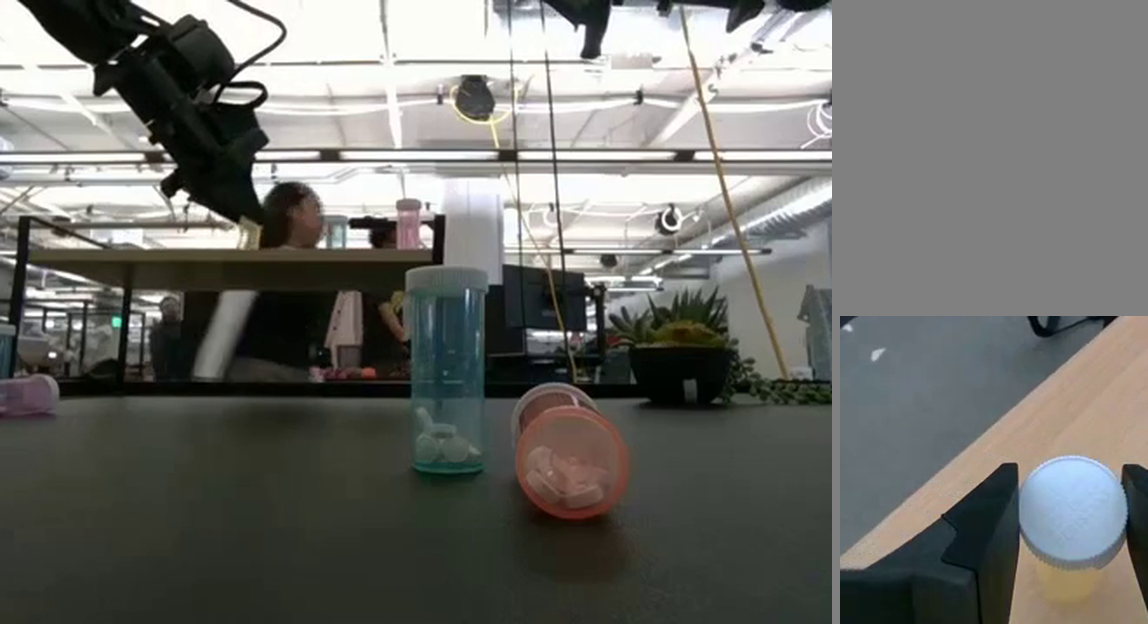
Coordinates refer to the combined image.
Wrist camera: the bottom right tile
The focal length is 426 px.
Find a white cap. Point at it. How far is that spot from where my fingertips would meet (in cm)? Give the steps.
Where the fingertips would meet: at (1069, 489), depth: about 11.0 cm
White cap: at (1072, 519), depth: about 9.6 cm
Forward = object depth - fingertip depth = 9.6 - 11.0 = -1.4 cm
Right of the fingertips: about 0.0 cm
Down from the fingertips: about 0.4 cm
Distance = sqrt(forward^2 + right^2 + down^2) = sqrt((-1.4)^2 + 0.0^2 + 0.4^2) = 1.5 cm
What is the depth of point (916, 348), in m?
1.442
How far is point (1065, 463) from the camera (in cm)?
10.3
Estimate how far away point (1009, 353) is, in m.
1.407
